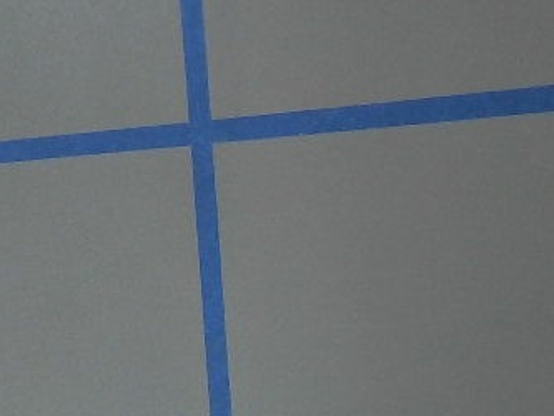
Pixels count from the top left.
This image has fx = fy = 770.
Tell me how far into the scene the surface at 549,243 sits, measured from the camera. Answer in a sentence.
The estimated depth of the surface at 549,243 from the camera is 29.6 cm.
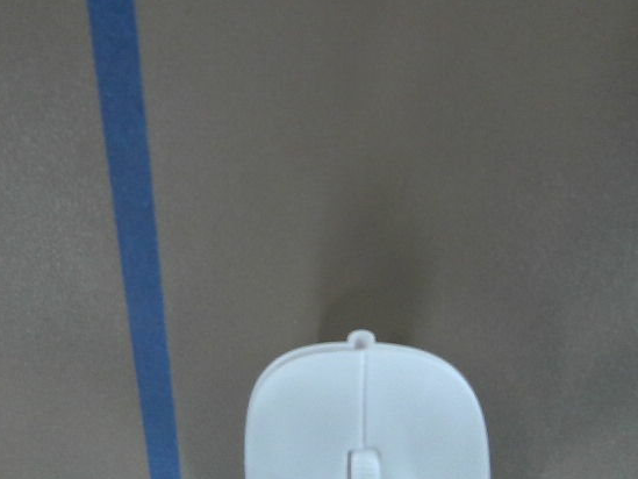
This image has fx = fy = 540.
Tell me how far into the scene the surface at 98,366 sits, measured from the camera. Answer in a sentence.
The estimated depth of the surface at 98,366 from the camera is 15.9 cm.
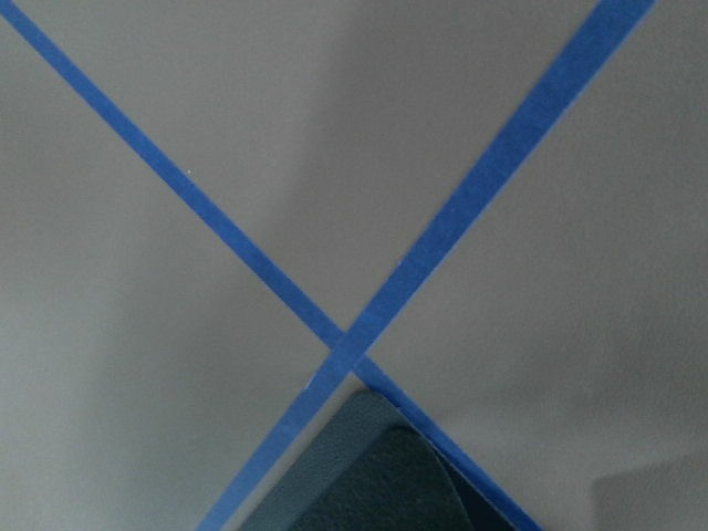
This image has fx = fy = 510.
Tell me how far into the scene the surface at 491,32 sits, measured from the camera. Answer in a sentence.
The estimated depth of the surface at 491,32 from the camera is 13.6 cm.
